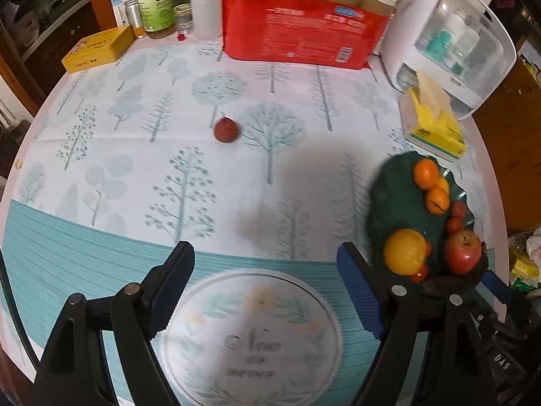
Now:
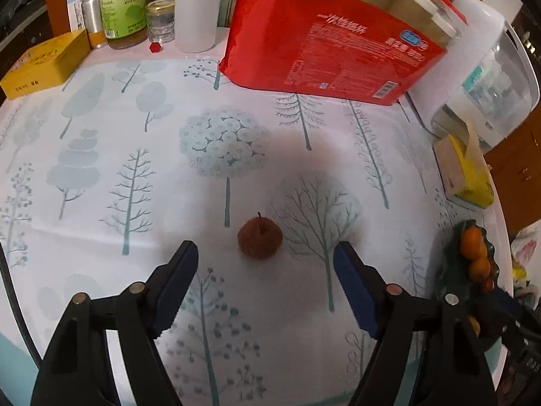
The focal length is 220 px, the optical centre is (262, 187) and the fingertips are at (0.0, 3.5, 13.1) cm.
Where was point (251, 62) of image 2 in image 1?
[237, 43]
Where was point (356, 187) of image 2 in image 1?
[304, 115]
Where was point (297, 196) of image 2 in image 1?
[256, 115]
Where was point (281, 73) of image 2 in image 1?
[257, 48]
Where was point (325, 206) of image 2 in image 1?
[275, 122]
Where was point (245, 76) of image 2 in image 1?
[236, 52]
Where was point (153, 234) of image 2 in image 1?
[170, 132]
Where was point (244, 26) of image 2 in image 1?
[228, 23]
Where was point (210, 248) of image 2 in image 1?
[198, 137]
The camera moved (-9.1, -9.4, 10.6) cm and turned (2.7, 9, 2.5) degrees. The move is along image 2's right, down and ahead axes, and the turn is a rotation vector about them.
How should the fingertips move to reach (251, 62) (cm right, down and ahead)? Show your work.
In image 1: (237, 43)
Lens distortion: too large to triangulate
Depth ≈ 20.2 cm
Right of the camera ≈ -1.2 cm
Down from the camera ≈ -13.0 cm
From the fingertips = (right, down, depth) - fingertips = (-1.2, -13.0, 20.2) - (0.0, 3.5, 13.1) = (-1.2, -16.5, 7.1) cm
Would the fingertips close on that exact spot? no
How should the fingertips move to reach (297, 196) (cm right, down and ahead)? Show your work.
In image 1: (256, 115)
Lens distortion: small
With the camera's turn undone = (256, 115) rotated by (-2.7, -9, -2.5) degrees = (218, 126)
Disparity in x = 218 - 297 = -79 px
Pixels from centre = 218 - 262 = -44 px
Depth = (focal length × move right - pixels from centre × move ahead) / disparity = (220 × (-9.1) - (-44) × 10.6) / (-79) = (-2002 - (-466.4)) / (-79) = -1535.6 / (-79) = 19.4 cm
Right of the camera = (x - centre x) × depth / focal length = (297 - 262) × 19.4 / 220 = 3.1 cm
Down from the camera = (y - centre y) × depth / focal length = (196 - 187) × 19.4 / 220 = 0.8 cm
From the fingertips = (right, down, depth) - fingertips = (3.1, 0.8, 19.4) - (0.0, 3.5, 13.1) = (3.1, -2.7, 6.3) cm
Would the fingertips close on that exact spot? no
